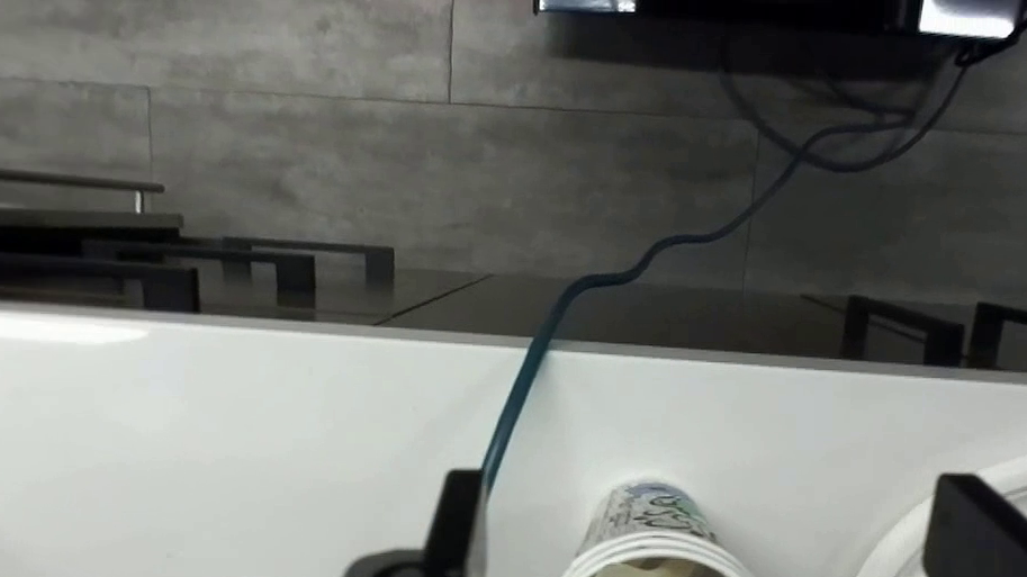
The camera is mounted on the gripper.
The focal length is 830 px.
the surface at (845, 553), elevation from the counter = 0.0 cm
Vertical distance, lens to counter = 41.2 cm
